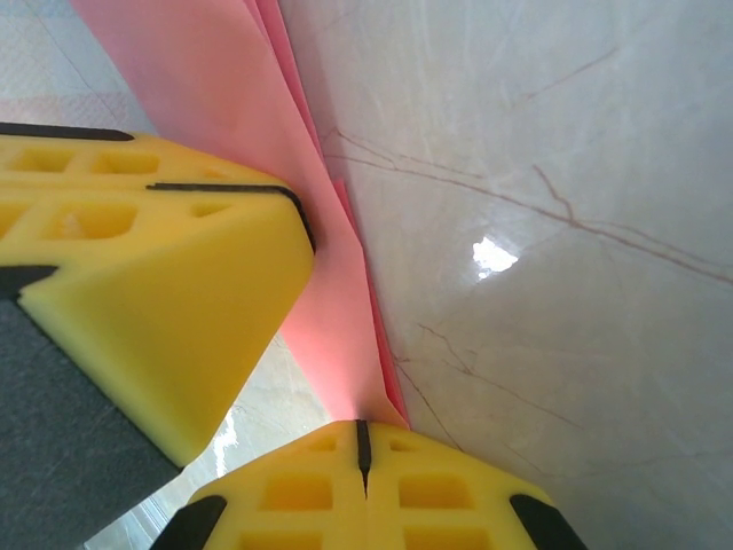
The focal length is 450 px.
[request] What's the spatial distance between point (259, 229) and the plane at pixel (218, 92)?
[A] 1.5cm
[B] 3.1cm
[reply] B
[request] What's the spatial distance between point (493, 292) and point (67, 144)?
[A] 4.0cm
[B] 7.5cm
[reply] B
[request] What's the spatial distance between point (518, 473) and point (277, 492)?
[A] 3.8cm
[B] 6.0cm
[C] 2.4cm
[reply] A
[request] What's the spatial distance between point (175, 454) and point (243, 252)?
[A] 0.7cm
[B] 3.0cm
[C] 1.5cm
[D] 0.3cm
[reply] B
